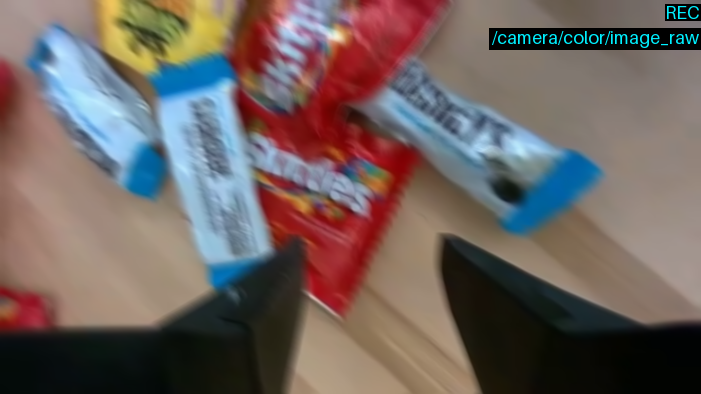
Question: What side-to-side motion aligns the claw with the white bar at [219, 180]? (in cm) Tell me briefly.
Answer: Something like 6.1 cm left.

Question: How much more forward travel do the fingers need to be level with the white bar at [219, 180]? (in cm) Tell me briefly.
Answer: The white bar at [219, 180]: 3.6 cm.

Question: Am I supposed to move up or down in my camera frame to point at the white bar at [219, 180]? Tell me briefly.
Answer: Up from the camera's view.

